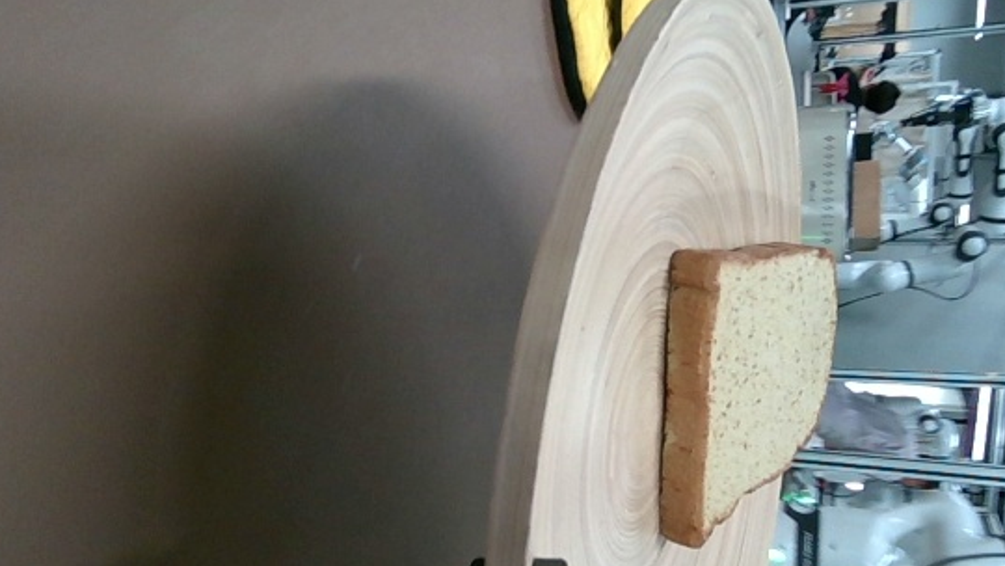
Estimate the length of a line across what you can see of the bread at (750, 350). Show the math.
Real span ~ 9.9 cm
Endpoints: (744, 493), (755, 245)
Apparent span = sqrt((755 - 744)**2 + (493 - 245)**2) = 248 px
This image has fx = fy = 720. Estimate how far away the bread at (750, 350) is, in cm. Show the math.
Distance = focal length * real span / apparent span = 720 * 9.9 / 248 = 28.7 cm
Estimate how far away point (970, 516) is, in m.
1.101
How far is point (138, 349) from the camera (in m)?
0.175
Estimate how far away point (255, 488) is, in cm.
21.2
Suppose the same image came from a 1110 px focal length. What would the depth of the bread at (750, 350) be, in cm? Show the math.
Distance = focal length * real span / apparent span = 1110 * 9.9 / 248 = 44.3 cm
